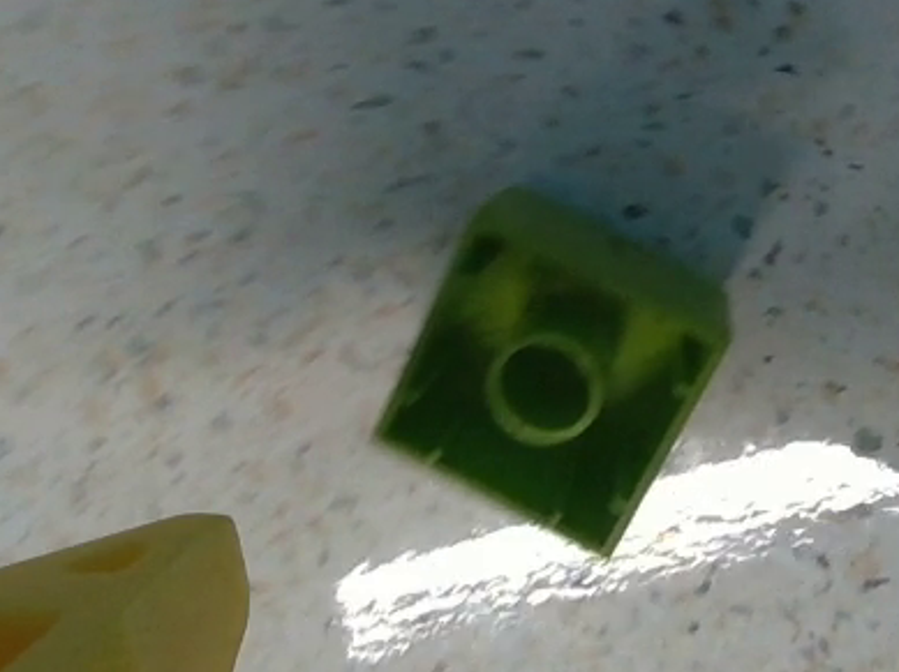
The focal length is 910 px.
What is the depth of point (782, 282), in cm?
11.9
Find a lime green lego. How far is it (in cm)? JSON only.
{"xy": [567, 354], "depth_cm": 10.4}
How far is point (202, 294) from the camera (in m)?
0.133
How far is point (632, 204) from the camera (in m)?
0.120
